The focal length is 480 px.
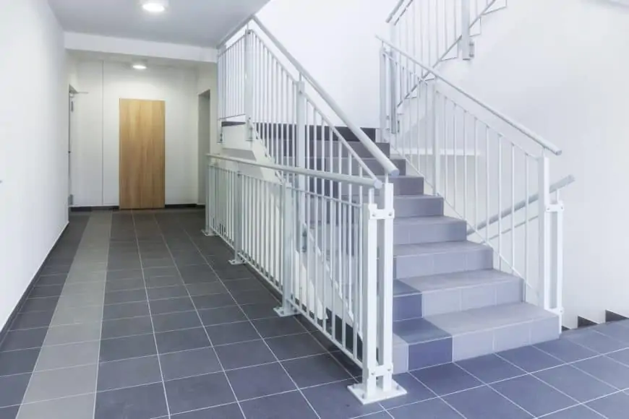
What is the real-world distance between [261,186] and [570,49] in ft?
8.12

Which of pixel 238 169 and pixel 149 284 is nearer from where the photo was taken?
pixel 149 284

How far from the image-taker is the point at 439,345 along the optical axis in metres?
2.37

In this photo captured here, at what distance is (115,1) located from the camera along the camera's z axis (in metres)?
4.04

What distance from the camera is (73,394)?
2.02 meters

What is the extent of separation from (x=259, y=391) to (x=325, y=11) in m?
4.84

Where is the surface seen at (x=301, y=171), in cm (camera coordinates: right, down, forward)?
(-8, -22, 276)

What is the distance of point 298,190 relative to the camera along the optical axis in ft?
9.41

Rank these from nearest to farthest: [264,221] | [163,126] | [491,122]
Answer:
1. [264,221]
2. [491,122]
3. [163,126]

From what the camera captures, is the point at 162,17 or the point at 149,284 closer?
the point at 149,284

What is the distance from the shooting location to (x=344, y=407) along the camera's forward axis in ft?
6.40

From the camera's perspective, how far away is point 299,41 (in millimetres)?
5648

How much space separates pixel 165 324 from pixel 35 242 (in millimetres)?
1576

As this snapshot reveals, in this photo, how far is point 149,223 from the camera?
6.57 metres

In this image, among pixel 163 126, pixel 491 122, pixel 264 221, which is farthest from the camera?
pixel 163 126

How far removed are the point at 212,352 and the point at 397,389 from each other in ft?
3.12

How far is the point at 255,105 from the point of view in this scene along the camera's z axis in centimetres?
432

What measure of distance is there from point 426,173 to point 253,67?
1843mm

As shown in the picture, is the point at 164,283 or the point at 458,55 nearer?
the point at 164,283

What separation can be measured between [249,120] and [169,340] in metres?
2.20

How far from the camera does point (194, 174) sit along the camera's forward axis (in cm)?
830

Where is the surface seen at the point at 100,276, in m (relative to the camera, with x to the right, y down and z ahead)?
(-1.72, 0.54, 3.88)

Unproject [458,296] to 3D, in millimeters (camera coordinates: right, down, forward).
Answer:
(835, 504, 2799)
